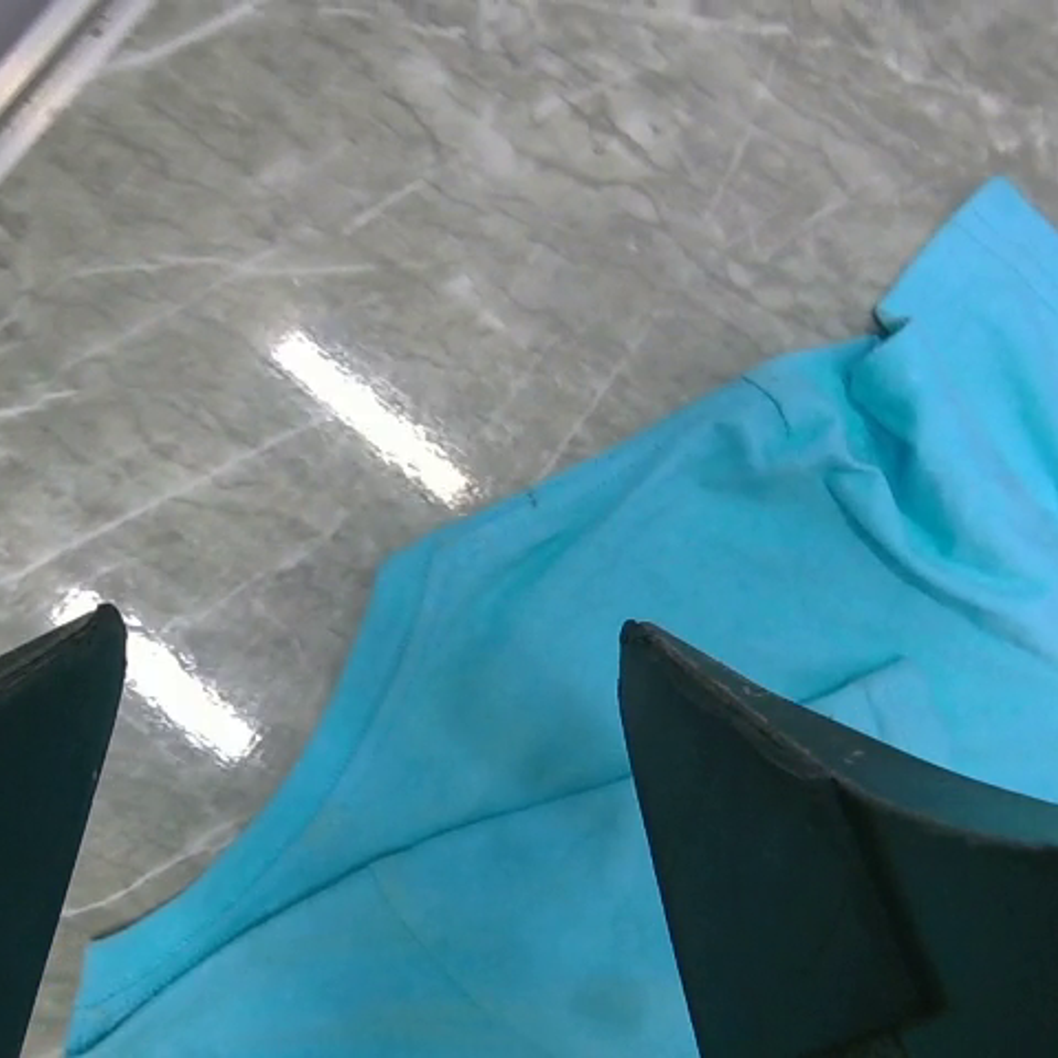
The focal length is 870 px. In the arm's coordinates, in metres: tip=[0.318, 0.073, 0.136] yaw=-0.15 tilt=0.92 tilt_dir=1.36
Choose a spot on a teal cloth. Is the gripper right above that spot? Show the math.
Teal cloth: pixel (873, 523)
Where the gripper would land: (354, 603)
Error right in the image ≈ 0.162 m
Error up in the image ≈ 0.026 m
Image right, in the arm's axes = (cos(yaw), sin(yaw)) = (cos(-0.15), sin(-0.15)) = (0.989, -0.149)
Image up, in the arm's axes = (-sin(yaw), cos(yaw)) = (0.149, 0.989)
Move = error right × image right + error up × image up = 0.162 × (0.989, -0.149) + 0.026 × (0.149, 0.989) = (0.164, 0.002) m
Goal = tip + move = (0.318, 0.073) + (0.164, 0.002) = (0.482, 0.075) m
Length of the move = √(0.164² + 0.002²) = 0.164 m
Lined up (within 0.02 m)? 0.164 ≥ 0.02, so no
